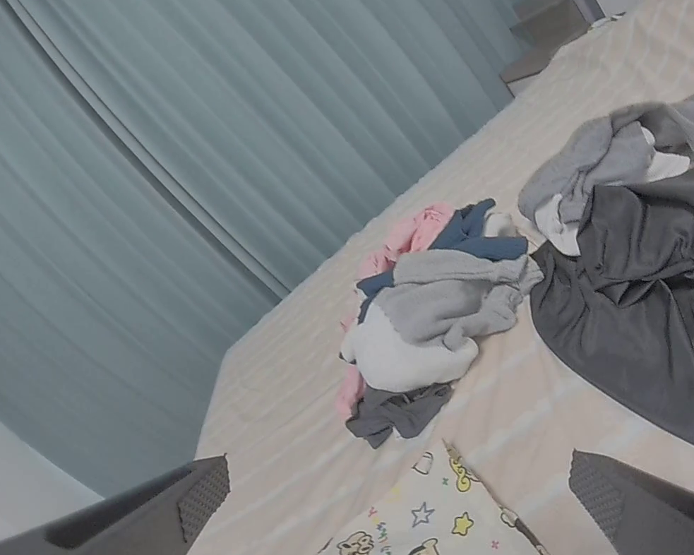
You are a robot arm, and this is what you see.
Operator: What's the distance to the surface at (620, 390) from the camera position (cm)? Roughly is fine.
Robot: 26 cm
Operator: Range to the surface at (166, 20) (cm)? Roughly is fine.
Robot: 114 cm
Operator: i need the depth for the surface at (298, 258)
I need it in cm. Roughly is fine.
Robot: 151 cm
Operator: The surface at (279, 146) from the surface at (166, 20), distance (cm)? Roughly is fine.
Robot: 67 cm
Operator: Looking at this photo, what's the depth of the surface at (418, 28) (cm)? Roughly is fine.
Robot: 129 cm
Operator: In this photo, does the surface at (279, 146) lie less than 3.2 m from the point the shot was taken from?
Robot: yes
